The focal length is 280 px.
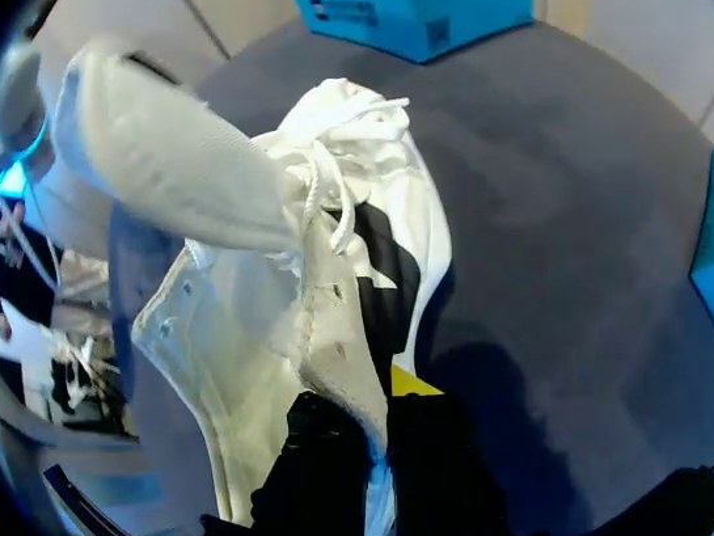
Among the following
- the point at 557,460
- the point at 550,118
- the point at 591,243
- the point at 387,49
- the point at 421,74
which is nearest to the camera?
the point at 557,460

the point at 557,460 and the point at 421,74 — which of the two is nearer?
the point at 557,460

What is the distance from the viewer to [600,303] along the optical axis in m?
0.149

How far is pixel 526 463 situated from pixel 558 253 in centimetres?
16.3

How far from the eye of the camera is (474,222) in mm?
203

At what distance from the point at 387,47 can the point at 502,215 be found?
31.6cm

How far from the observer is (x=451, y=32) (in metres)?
0.255

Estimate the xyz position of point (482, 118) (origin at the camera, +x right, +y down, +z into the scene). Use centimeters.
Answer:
(12.7, -15.5, 23.3)

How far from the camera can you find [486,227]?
0.199 meters

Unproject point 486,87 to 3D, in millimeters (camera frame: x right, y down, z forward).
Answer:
(147, -214, 246)

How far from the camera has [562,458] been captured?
123 mm

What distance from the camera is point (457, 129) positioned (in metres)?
0.237

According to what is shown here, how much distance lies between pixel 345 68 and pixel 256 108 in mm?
153

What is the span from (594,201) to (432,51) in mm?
278

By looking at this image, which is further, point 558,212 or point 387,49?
point 387,49

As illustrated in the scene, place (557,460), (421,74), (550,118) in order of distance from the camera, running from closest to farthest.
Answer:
(557,460) → (550,118) → (421,74)

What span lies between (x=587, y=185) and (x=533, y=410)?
0.200 metres

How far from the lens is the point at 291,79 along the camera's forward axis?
1.211ft

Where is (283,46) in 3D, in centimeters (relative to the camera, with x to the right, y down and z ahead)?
(-17.7, -48.9, 45.3)

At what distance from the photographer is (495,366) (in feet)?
0.544

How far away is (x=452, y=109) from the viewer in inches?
9.76

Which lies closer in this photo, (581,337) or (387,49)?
(581,337)

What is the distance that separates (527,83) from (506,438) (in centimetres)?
37.3
